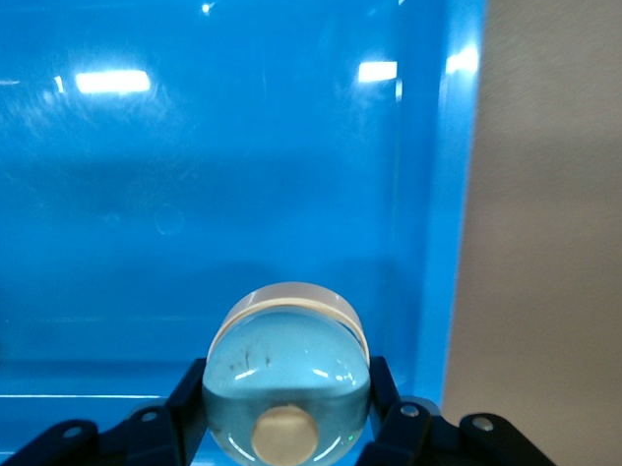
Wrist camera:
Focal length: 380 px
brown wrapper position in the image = not visible
3D dist the spot at (514, 105) to the spot at (419, 353) (millimetres) = 125
3D distance between the tray floor at (244, 194) and the spot at (563, 146) (millimetres) = 157
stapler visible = NO
the spot at (566, 198) camera range (millimetres) = 190
